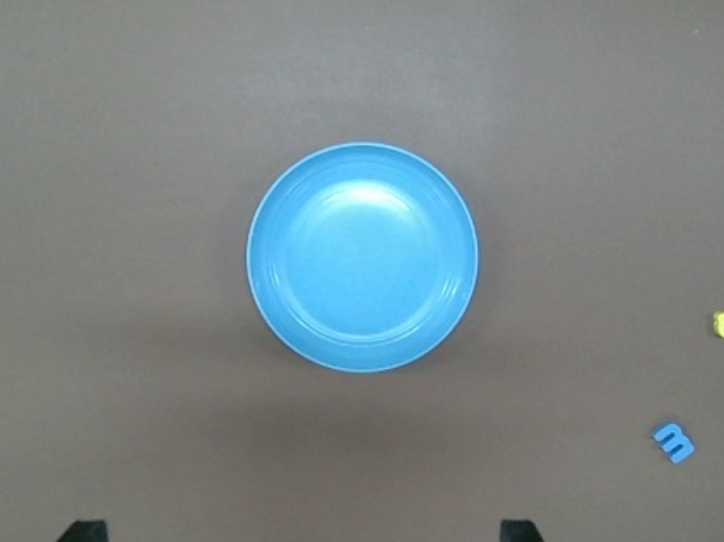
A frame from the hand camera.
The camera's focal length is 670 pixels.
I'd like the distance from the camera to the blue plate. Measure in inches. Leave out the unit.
22.8
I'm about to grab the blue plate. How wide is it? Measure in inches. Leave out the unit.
7.7
